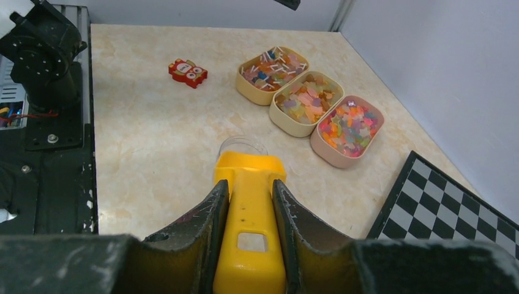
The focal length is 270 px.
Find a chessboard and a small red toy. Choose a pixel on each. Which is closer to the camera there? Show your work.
Chessboard: at (431, 209), depth: about 47.2 cm
Small red toy: at (188, 73), depth: about 53.5 cm
Compare the depths: 47.2 < 53.5
Closer: chessboard
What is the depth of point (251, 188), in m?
0.147
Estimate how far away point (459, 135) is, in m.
0.606
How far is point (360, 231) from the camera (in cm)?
43.5
